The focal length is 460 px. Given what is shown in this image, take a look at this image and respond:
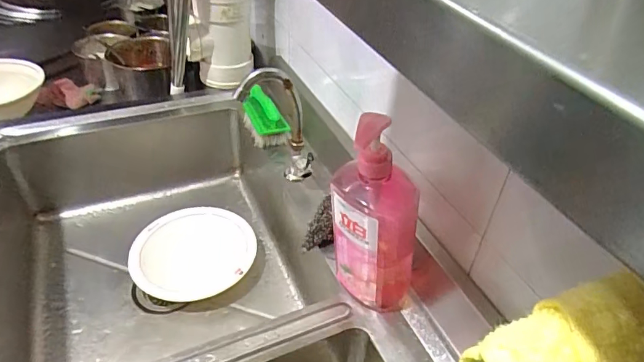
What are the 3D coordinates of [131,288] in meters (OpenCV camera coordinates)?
(-0.317, 0.179, 0.786)

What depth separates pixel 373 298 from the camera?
0.580 meters

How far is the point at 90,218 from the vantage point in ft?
3.015

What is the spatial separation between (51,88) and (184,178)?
36.6 centimetres

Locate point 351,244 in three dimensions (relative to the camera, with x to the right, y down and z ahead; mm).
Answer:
(34, 72, 522)

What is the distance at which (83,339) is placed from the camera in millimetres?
730

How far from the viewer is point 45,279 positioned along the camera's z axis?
80.5 cm

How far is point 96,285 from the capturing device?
2.655ft

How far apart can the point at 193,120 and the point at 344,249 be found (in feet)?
1.771

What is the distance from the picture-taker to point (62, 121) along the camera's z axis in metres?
0.866

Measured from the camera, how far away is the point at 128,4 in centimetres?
139.7

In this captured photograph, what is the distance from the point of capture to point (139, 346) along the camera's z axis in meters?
0.727

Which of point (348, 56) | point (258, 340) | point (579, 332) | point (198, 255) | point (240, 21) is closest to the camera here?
point (579, 332)

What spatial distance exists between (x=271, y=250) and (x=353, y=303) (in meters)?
0.323

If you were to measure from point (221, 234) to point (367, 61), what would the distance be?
1.591ft

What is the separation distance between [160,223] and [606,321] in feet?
2.728

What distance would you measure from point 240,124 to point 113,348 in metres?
0.441

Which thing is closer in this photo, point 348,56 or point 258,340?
point 258,340

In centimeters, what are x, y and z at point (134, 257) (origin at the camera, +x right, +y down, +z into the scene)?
(-32.3, 13.2, 81.1)

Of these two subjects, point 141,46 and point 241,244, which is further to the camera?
point 141,46

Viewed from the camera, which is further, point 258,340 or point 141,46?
point 141,46

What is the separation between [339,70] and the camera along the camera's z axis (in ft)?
3.591

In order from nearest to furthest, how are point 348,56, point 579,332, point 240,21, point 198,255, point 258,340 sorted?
point 579,332 < point 258,340 < point 198,255 < point 240,21 < point 348,56
